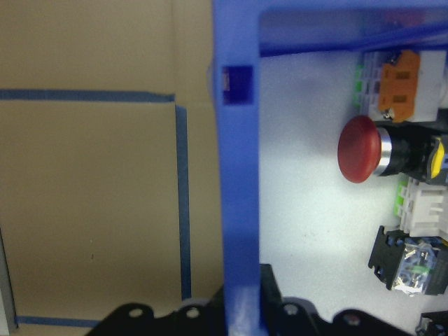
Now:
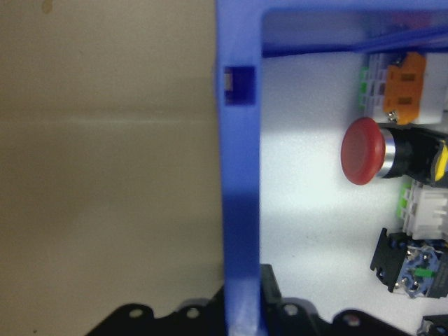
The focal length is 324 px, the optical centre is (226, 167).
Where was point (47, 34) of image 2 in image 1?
out of view
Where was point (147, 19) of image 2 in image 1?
out of view
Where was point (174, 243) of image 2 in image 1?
out of view
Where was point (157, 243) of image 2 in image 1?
out of view
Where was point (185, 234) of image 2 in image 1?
out of view
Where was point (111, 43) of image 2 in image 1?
out of view
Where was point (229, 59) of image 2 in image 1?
moved
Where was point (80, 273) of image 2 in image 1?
out of view
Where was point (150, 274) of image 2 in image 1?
out of view
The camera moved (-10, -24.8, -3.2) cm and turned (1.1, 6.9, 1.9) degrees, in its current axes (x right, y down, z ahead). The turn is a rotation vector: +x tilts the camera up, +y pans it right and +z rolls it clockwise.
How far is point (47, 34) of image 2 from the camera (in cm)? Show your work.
Same point in image 1: out of view, so can't triangulate
Depth by eye ≈ 22.3 cm
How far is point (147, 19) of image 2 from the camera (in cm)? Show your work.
Same point in image 1: out of view, so can't triangulate
Depth by eye ≈ 22.4 cm
